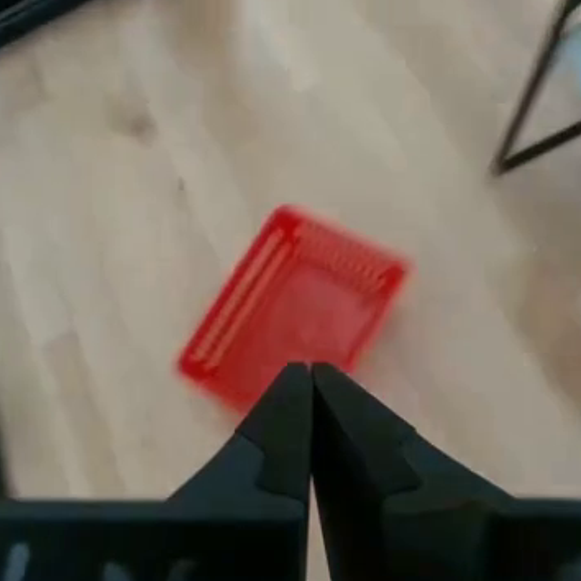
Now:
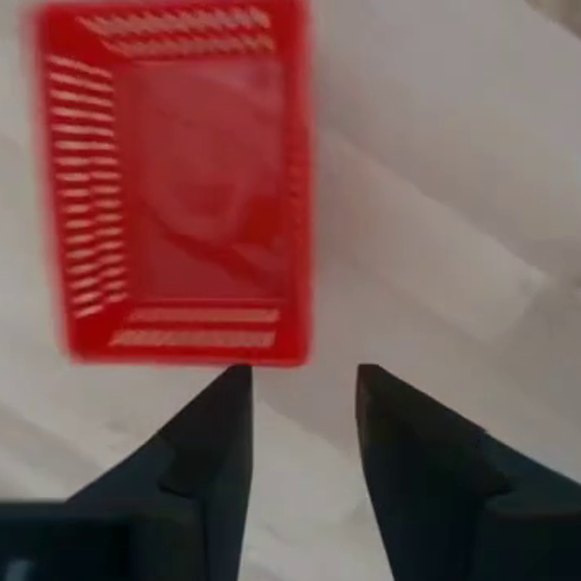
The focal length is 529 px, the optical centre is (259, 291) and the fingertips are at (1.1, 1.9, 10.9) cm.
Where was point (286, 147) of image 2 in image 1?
[355, 345]
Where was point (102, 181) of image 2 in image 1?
[246, 306]
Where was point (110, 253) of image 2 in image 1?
[223, 343]
